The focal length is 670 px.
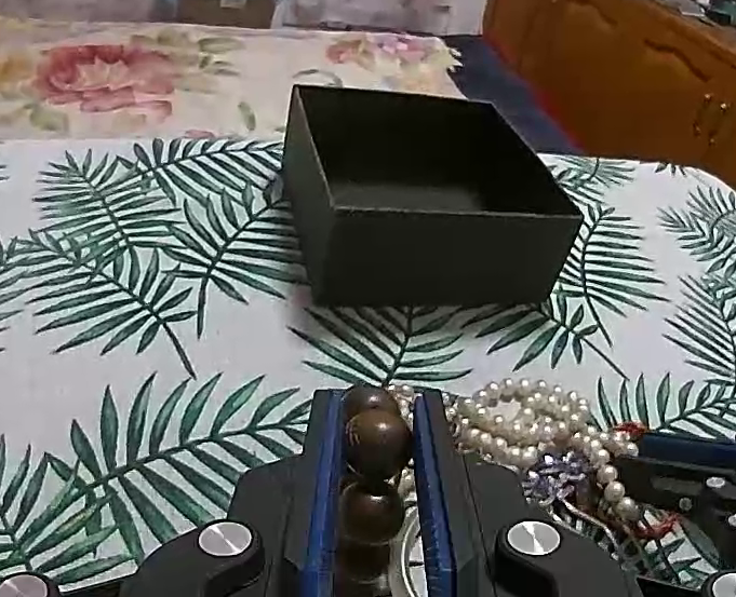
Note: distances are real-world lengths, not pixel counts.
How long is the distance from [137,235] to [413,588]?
0.713ft

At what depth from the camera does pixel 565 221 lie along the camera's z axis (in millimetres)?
306

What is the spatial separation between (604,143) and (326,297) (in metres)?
1.70

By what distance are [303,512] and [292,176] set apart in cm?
28.7

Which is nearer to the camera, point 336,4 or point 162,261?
point 162,261

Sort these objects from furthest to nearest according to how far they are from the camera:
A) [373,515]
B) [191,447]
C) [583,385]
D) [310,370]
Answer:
[583,385] > [310,370] > [191,447] > [373,515]

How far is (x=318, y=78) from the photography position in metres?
1.25

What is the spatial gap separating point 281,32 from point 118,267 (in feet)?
3.93

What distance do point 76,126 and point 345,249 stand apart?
81.4cm

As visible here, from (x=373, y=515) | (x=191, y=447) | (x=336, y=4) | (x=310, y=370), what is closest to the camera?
(x=373, y=515)

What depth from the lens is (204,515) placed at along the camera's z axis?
0.22m

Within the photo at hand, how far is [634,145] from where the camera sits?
1.68 meters

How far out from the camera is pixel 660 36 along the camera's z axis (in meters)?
1.54

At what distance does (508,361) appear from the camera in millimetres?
308

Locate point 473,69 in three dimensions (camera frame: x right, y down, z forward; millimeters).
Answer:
(241, -517, 1433)

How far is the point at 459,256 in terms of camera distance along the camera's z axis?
12.09 inches

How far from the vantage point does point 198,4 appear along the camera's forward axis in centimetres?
174.7

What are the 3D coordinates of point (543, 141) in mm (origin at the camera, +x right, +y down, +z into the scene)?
(332, -294, 1206)

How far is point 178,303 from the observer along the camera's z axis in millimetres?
294

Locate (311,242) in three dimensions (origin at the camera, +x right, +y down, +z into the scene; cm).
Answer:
(-2.7, -2.6, 31.4)

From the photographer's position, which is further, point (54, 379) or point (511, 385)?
point (511, 385)

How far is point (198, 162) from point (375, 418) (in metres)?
0.31

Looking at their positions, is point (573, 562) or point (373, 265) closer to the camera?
point (573, 562)
